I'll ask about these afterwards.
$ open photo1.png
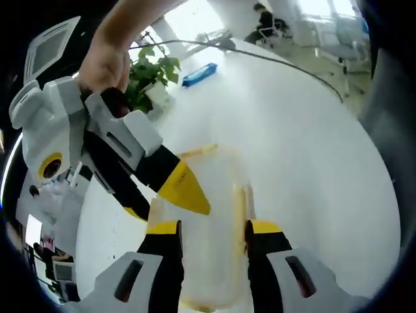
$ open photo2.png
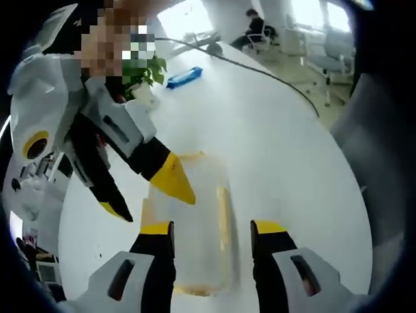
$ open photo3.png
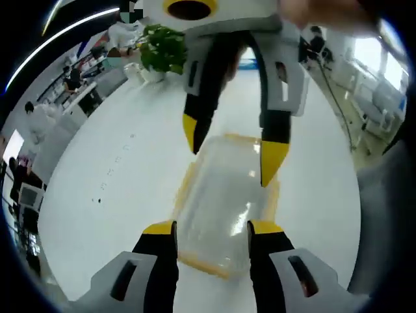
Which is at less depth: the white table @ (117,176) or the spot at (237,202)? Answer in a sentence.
It's the spot at (237,202).

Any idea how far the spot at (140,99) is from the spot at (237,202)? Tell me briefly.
Somewhere around 55 cm.

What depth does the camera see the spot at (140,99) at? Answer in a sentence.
The camera is 49 cm from the spot at (140,99).

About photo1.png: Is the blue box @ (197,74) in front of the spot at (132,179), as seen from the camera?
no

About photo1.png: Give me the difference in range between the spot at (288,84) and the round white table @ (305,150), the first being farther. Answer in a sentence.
My estimate is 10 cm.

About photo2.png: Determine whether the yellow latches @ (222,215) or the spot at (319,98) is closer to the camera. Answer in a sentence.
It's the yellow latches @ (222,215).

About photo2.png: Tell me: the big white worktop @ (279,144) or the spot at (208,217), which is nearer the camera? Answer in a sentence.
The spot at (208,217) is nearer.

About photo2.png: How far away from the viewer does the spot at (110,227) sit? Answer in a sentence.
The depth is 24 cm.

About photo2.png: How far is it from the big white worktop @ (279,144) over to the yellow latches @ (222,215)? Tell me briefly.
Estimated: 17 cm.

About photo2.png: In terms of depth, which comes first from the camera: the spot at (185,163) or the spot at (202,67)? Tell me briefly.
The spot at (185,163), I think.

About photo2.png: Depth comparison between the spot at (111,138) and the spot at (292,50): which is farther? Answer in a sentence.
I'd go with the spot at (292,50).

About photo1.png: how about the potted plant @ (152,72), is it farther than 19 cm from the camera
yes

